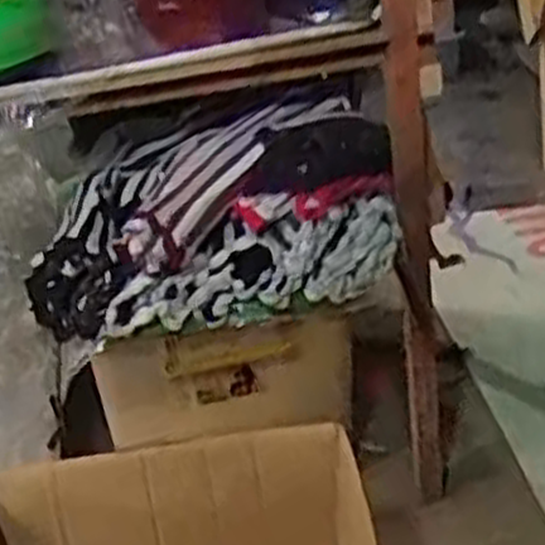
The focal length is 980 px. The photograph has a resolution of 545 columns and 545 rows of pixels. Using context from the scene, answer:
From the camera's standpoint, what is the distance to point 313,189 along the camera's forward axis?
3.736 ft

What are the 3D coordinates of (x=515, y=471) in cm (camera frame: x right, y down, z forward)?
(34.2, 28.0, 139.8)

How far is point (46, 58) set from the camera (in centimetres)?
107.9

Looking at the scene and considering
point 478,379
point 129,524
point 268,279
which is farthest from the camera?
point 478,379

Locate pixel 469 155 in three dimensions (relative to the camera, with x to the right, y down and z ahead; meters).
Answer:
(0.469, -0.278, 2.340)

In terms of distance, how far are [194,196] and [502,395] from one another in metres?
0.71

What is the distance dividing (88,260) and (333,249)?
0.30m

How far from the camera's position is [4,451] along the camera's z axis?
1300 millimetres

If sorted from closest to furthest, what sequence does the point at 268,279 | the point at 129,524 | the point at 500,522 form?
the point at 129,524, the point at 268,279, the point at 500,522

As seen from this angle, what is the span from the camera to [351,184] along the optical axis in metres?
1.17

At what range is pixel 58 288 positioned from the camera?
116.7cm

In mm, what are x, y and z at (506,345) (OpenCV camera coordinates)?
(401, 124, 1695)

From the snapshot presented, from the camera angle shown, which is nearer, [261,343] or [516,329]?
[261,343]

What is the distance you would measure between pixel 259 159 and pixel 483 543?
22.93 inches

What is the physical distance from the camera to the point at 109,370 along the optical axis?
1.24 meters

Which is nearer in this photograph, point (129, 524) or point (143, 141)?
point (129, 524)

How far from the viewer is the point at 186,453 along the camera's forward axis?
92.4 centimetres

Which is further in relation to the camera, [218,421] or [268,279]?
[218,421]

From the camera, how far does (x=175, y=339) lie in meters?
1.23

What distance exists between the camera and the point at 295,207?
1.15 meters

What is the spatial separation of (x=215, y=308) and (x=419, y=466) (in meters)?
0.41

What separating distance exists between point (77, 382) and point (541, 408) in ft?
2.46

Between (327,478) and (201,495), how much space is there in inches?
4.85
